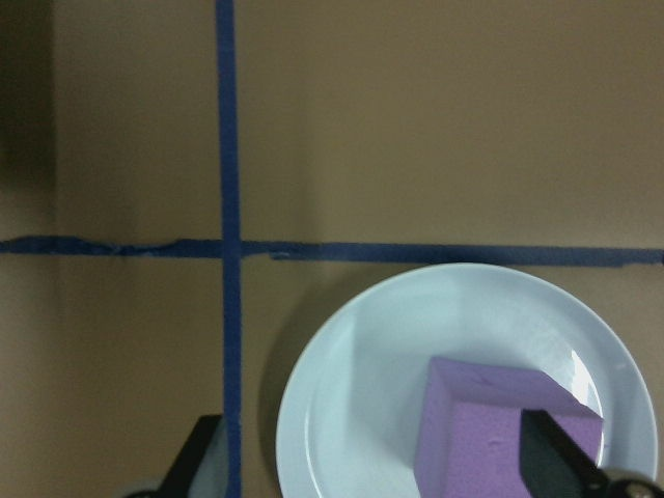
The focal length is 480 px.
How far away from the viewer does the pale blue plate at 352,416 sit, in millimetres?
253 millimetres.

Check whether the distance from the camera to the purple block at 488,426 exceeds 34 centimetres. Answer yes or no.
No.

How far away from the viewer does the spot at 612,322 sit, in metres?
0.252 metres.

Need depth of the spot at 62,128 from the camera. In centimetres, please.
25.8 centimetres.

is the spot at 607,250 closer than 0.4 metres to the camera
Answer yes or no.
Yes.

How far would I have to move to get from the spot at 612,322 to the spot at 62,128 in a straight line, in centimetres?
31.0 centimetres.

